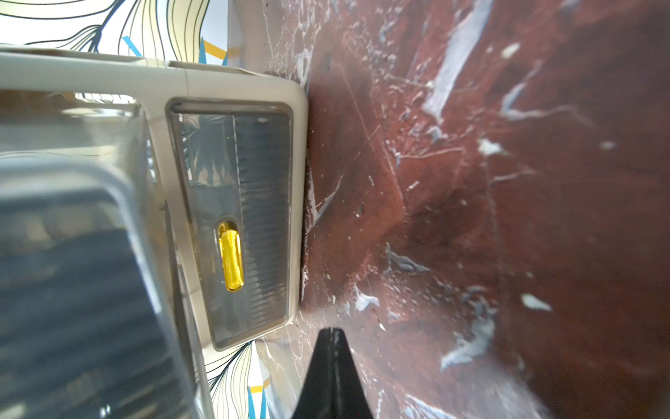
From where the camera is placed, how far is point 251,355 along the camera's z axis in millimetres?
715

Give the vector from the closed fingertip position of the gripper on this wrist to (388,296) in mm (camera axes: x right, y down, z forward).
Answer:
(29, -10, 19)

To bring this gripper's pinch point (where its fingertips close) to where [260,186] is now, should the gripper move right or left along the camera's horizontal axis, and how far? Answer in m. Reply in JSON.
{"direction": "left", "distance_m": 0.047}

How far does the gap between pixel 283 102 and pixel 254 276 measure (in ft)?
0.404

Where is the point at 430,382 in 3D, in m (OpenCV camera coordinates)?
(0.043, 0.068, 0.098)

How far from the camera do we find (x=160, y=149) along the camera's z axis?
0.392 feet

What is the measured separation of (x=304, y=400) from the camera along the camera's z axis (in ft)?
0.202

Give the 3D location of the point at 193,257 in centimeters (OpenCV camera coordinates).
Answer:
(-8.8, 3.1, 15.3)

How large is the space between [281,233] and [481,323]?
0.140 metres

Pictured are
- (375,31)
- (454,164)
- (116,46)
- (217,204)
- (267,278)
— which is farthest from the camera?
(116,46)

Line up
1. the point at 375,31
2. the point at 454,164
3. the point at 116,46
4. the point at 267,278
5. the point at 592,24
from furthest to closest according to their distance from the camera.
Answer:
the point at 116,46 > the point at 267,278 > the point at 375,31 > the point at 454,164 > the point at 592,24

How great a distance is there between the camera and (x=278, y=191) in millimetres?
169

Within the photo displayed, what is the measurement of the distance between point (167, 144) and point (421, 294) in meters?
0.138

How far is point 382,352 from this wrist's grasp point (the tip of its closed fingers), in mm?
47

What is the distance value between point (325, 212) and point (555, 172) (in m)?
0.120

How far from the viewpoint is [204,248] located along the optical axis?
6.10 inches

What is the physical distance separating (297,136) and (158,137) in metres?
0.077

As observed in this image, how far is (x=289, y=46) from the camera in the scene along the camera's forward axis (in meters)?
0.173

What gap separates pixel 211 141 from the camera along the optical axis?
0.435 feet

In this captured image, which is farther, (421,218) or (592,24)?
(421,218)

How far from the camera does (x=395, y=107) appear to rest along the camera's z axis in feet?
0.307

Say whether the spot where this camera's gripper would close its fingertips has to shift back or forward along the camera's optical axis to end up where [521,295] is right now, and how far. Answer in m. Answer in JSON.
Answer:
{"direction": "back", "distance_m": 0.031}

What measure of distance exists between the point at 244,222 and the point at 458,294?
133 millimetres

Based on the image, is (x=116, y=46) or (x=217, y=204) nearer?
(x=217, y=204)

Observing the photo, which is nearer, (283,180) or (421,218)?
(421,218)

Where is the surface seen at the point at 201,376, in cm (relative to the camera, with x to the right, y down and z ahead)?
(-4.9, 6.1, 9.0)

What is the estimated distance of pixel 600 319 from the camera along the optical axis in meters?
0.052
